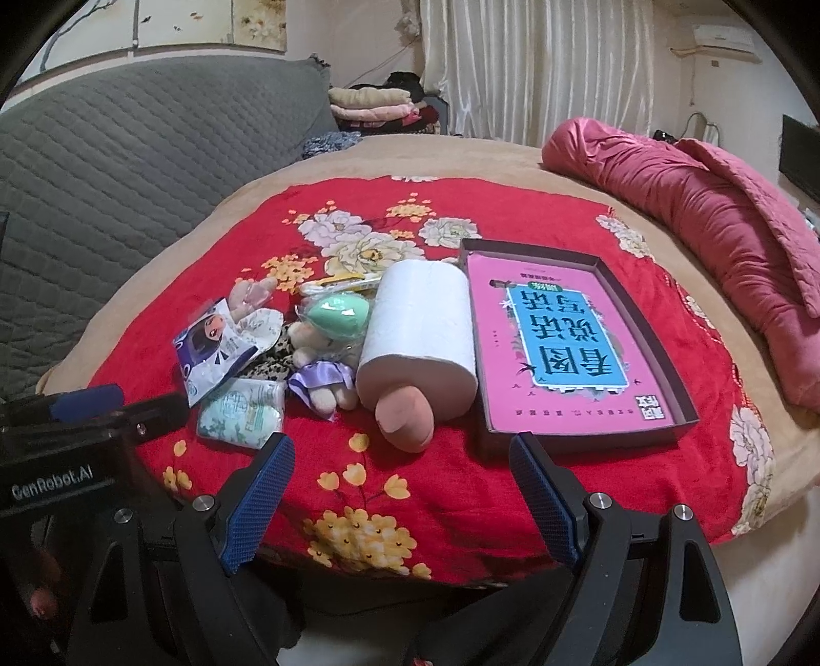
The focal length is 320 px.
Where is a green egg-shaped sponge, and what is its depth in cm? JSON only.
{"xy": [340, 315], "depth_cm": 25.3}
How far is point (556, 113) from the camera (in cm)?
195.6
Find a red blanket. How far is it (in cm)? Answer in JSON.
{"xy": [363, 505], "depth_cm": 20.4}
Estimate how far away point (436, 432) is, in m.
0.241
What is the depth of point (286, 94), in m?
1.009
